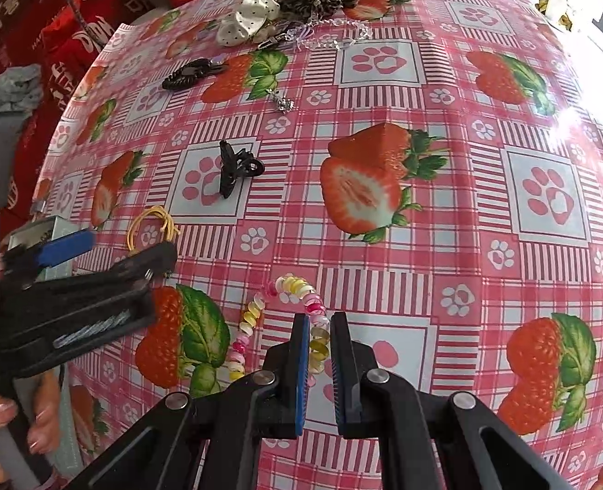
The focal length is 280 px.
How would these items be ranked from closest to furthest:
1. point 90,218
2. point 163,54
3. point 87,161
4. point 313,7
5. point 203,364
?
1. point 203,364
2. point 313,7
3. point 90,218
4. point 87,161
5. point 163,54

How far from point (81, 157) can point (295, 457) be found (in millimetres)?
416

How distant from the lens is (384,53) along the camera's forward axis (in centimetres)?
20.2

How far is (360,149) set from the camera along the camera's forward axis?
18.0 centimetres

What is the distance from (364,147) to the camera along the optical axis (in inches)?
7.08

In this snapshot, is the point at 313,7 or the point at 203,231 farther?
the point at 313,7

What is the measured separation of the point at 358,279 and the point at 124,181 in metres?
0.236

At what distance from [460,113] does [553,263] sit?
0.408ft

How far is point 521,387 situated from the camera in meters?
0.113

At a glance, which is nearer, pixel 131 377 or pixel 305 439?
pixel 305 439

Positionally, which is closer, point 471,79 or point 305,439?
point 305,439

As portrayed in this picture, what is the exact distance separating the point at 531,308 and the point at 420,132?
13.7 cm

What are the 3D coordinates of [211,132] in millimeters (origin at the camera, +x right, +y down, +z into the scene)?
(-77, -96, 221)

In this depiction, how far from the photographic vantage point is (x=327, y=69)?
8.35 inches

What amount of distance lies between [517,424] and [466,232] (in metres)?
0.127

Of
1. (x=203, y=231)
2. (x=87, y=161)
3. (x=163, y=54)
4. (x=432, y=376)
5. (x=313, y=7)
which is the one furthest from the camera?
(x=163, y=54)

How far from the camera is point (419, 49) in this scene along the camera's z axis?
0.195 metres

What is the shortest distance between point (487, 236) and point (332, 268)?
0.316ft

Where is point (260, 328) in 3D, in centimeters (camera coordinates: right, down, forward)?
(-2.5, 5.0, 16.5)

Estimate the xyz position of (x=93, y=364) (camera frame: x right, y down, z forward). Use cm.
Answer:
(-19.5, 10.8, 19.3)

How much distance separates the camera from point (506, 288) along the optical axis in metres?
0.133

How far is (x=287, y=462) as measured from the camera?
0.448 ft

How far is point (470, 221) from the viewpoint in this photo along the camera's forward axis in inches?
5.83
